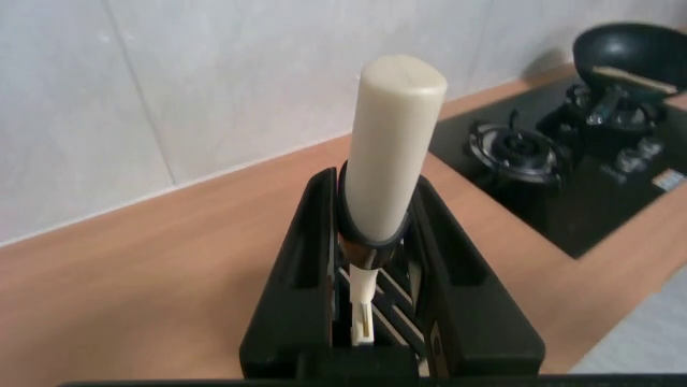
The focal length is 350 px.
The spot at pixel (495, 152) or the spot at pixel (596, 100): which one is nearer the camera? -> spot at pixel (495, 152)
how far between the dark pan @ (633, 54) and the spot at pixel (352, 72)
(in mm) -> 793
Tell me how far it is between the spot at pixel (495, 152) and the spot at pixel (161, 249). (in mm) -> 633
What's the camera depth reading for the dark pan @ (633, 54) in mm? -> 913
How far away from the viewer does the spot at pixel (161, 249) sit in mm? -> 537
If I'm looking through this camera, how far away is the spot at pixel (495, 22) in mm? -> 827
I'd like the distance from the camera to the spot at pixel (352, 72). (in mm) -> 714
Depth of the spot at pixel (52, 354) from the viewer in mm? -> 415
